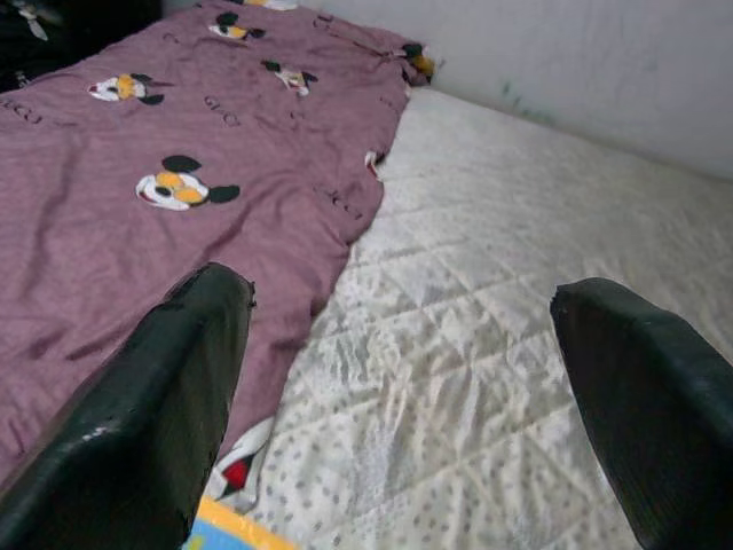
### Give me the depth of the surface at column 251, row 266. Report lengths in inches. Roughly is fine. Reply in plain English.
That's 22in.

### How far from the camera would you say the surface at column 649, row 254 is in inches? Roughly is fine. Reply in plain English.
Looks like 34in.

### How far away does the surface at column 669, row 352 sit from the point where this was shot in inches? Roughly is fine. Reply in plain English.
Depth: 3in.

### Which one is more in the foreground, the surface at column 441, row 250 or the surface at column 444, row 127? Reply in plain English.
Closer: the surface at column 441, row 250

### Of the surface at column 298, row 253 and the surface at column 409, row 417, is the latter farther from the camera? Answer yes or no.
No.

